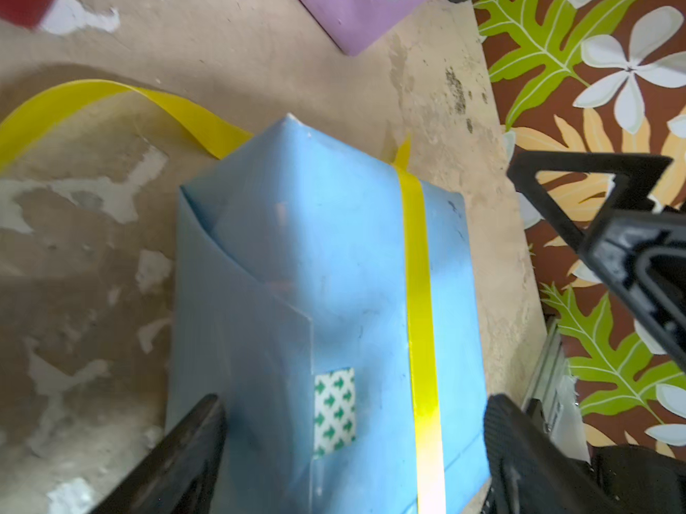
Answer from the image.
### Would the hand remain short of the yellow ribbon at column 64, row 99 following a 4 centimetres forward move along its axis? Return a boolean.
True

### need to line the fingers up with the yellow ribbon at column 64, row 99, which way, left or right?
Left.

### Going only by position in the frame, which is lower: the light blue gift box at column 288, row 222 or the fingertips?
The fingertips.

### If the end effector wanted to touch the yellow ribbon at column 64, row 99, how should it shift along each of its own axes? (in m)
Left: 0.108 metres, then up: 0.067 metres, then forward: 0.069 metres.

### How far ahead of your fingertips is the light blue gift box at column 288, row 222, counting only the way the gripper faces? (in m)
Approximately 0.027 metres.

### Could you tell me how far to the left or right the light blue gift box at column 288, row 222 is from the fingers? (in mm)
Left: 21 millimetres.

